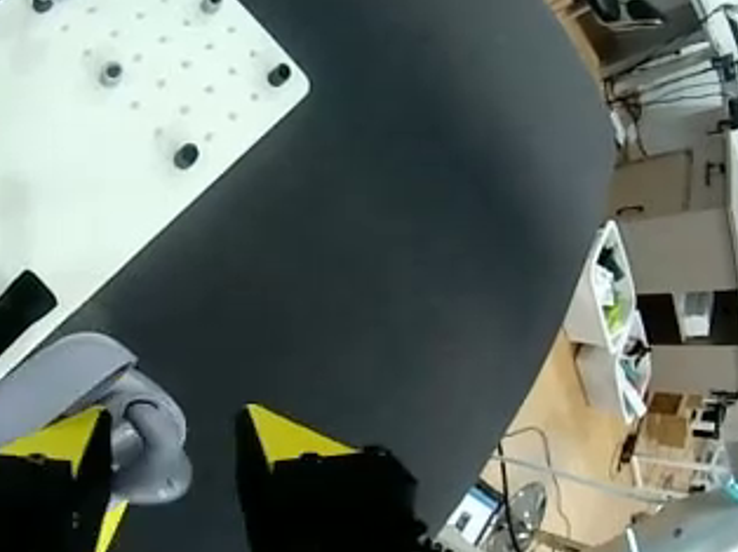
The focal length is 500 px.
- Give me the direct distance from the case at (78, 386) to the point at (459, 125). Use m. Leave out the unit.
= 0.352
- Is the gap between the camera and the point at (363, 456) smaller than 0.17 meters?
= Yes
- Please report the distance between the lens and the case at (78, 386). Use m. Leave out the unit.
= 0.091
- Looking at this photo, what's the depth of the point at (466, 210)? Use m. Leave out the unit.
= 0.383
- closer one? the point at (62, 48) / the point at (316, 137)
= point at (62, 48)
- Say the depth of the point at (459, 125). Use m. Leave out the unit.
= 0.383
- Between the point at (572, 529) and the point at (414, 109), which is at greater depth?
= point at (572, 529)
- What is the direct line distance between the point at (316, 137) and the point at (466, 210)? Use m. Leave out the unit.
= 0.141
